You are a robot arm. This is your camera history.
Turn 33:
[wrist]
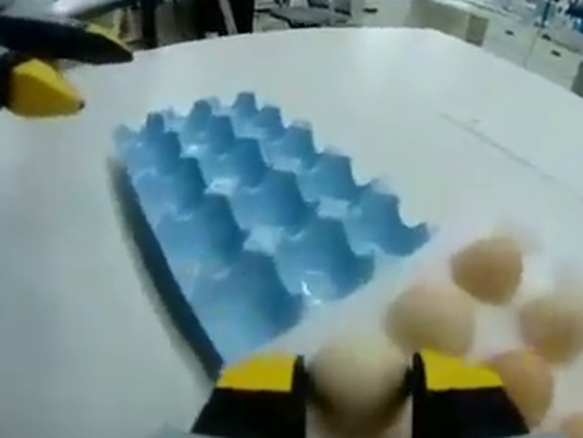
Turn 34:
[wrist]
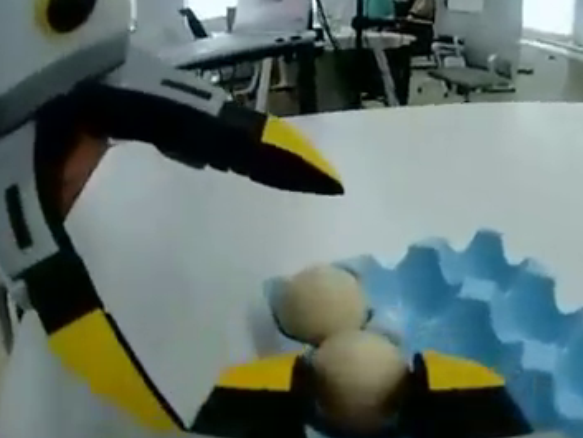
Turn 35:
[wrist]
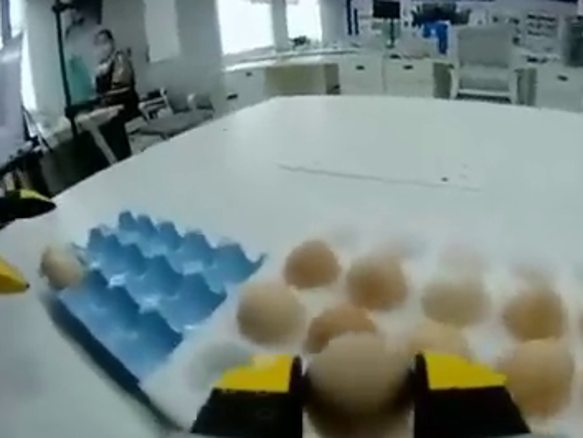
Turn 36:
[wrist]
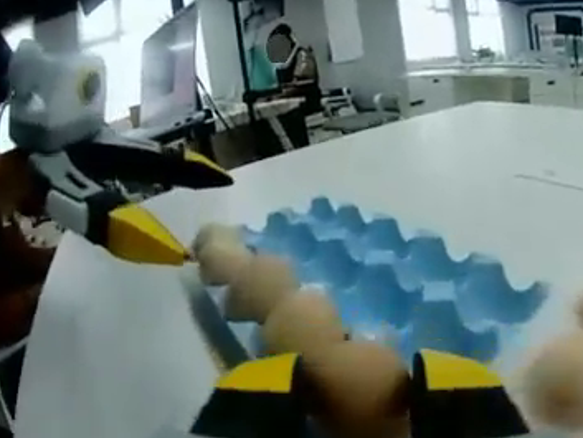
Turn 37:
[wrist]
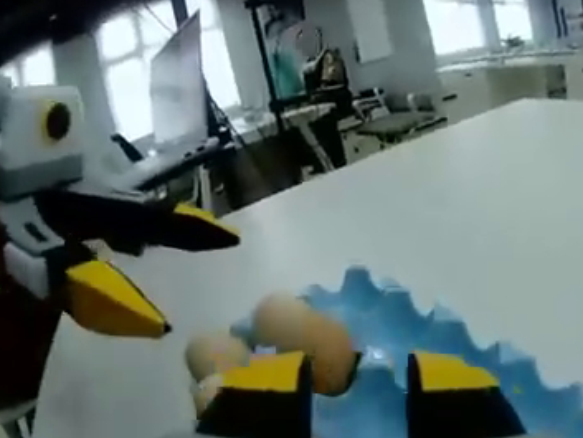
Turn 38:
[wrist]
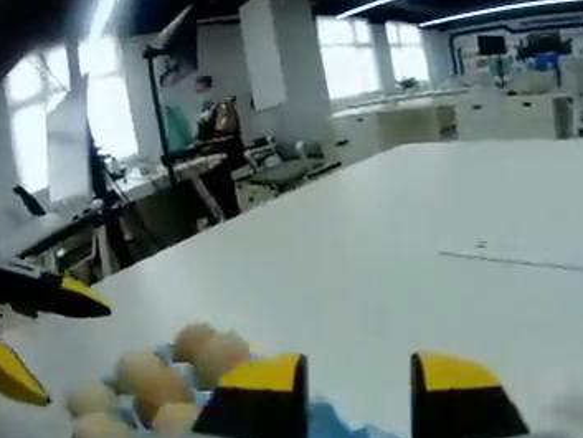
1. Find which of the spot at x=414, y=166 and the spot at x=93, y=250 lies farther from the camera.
the spot at x=93, y=250
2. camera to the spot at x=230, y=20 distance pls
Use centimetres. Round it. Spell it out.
four hundred sixty-eight centimetres
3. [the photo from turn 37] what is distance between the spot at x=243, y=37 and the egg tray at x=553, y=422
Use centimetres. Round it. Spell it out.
four hundred eighty-nine centimetres
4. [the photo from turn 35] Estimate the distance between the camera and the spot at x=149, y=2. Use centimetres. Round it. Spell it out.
three hundred seventy centimetres
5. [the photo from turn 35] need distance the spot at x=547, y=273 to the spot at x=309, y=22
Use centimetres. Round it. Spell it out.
six hundred ninety-six centimetres
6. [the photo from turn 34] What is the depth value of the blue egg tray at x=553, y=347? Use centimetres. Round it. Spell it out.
eleven centimetres
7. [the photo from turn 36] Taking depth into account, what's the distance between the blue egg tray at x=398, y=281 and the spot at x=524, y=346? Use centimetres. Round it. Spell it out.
nine centimetres
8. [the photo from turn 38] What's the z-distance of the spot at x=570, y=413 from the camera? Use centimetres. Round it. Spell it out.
thirteen centimetres
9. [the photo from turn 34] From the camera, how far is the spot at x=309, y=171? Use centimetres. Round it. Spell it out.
sixteen centimetres
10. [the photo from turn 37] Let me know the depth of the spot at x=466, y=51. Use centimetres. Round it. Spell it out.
four hundred sixty-nine centimetres
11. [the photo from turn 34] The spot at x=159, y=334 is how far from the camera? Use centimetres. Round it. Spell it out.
nineteen centimetres
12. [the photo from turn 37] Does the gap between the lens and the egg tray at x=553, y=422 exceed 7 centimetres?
yes
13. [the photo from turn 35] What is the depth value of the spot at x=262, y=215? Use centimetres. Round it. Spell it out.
forty-two centimetres
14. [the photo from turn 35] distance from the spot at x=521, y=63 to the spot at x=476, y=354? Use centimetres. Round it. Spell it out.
two hundred seventy-nine centimetres
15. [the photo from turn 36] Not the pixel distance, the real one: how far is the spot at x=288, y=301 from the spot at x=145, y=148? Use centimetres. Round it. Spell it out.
nineteen centimetres
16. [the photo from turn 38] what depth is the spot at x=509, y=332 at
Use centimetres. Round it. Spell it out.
twenty-one centimetres
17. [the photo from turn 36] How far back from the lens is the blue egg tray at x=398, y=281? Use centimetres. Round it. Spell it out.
twenty centimetres
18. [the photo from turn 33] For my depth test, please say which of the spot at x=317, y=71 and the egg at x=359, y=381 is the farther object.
the spot at x=317, y=71
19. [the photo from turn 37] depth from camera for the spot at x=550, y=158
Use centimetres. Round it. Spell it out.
forty centimetres
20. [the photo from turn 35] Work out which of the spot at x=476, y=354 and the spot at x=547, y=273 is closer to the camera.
the spot at x=476, y=354
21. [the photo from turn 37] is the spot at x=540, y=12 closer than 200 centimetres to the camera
no
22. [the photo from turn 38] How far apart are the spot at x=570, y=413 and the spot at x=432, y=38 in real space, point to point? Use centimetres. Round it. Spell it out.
six hundred eighty-three centimetres
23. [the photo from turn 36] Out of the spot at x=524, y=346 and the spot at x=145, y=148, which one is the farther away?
the spot at x=145, y=148
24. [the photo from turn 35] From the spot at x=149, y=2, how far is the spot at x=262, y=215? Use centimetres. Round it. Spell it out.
four hundred seventy-four centimetres
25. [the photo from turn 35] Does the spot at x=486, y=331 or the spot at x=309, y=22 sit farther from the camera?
the spot at x=309, y=22
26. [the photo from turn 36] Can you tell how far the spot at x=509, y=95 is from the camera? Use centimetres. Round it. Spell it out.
two hundred seventy-six centimetres
